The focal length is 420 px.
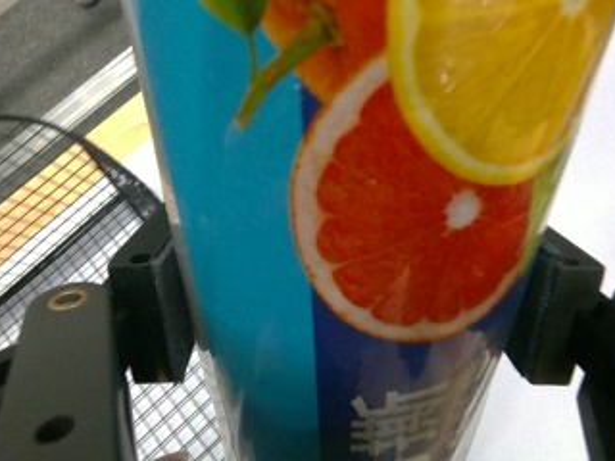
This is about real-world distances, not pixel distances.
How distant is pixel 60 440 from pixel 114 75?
46.65 inches

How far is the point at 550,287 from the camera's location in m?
0.078

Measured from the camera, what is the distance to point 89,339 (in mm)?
64

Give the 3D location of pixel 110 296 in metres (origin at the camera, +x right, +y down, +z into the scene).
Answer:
(-0.036, 0.012, 0.076)

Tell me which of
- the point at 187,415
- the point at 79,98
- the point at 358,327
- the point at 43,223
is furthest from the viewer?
the point at 79,98

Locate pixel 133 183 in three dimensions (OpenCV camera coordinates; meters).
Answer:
(-0.146, -0.040, 0.350)

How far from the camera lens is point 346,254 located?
0.055 metres

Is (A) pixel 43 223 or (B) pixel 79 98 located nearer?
(A) pixel 43 223

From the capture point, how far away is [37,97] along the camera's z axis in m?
1.056

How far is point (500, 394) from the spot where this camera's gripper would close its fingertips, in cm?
25.9

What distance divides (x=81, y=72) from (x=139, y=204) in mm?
924

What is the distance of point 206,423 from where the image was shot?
0.995 feet

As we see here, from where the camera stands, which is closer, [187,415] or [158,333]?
[158,333]

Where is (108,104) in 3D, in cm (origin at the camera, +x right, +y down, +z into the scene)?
(-49.7, -31.5, 104.0)

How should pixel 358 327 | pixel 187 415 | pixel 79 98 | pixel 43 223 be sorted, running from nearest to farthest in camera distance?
pixel 358 327 → pixel 187 415 → pixel 43 223 → pixel 79 98

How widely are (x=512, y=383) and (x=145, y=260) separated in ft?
1.005

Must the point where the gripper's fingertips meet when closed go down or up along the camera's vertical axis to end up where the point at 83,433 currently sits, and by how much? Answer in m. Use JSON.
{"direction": "down", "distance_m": 0.022}

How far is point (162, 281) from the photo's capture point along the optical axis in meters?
0.077

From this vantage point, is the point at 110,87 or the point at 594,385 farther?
the point at 110,87

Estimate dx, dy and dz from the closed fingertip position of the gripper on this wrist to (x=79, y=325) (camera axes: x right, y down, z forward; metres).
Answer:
(-0.047, 0.013, -0.045)

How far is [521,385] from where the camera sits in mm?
302

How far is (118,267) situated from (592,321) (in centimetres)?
8.6

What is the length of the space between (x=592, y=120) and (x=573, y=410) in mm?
233

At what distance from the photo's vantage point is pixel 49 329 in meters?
0.066

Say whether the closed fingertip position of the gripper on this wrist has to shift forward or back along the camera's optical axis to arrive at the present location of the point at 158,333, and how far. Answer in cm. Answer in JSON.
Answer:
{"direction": "back", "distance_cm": 3.2}

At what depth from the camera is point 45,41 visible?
109.4 cm
